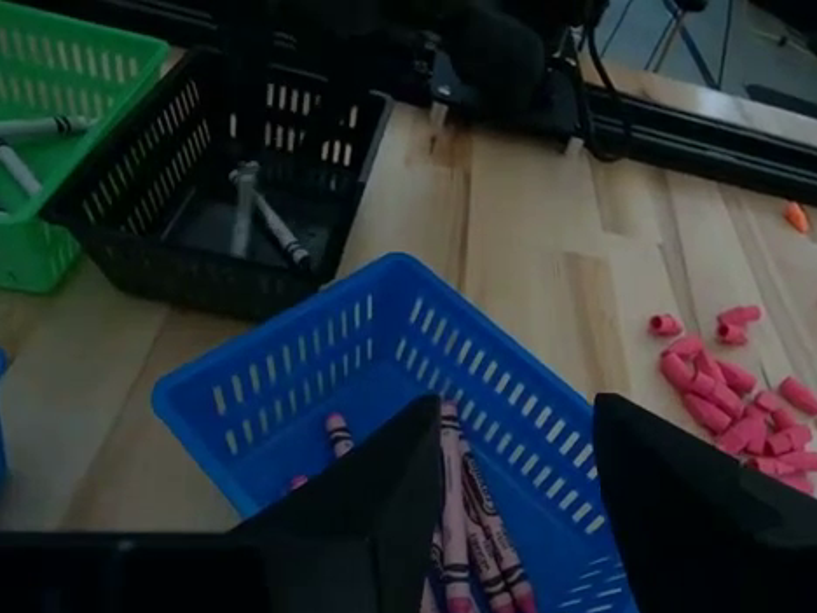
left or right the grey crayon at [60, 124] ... left
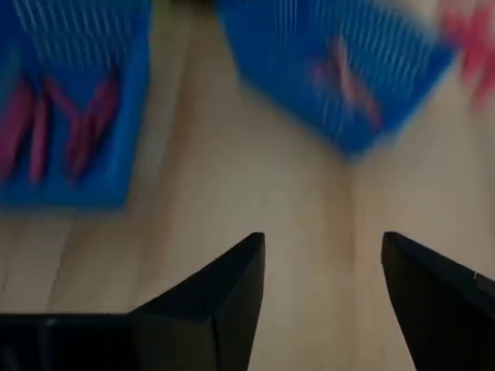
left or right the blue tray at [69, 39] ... left
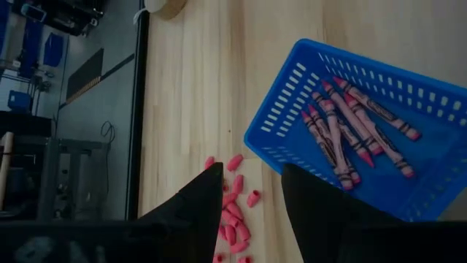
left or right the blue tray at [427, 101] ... right
